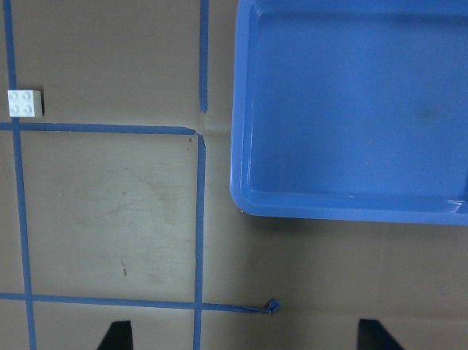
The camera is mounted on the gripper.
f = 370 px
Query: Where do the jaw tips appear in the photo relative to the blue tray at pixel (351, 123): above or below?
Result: below
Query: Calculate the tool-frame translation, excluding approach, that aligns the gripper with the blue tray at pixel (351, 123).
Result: right 15.0 cm; up 10.8 cm
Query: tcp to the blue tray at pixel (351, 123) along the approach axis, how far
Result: ~31.1 cm
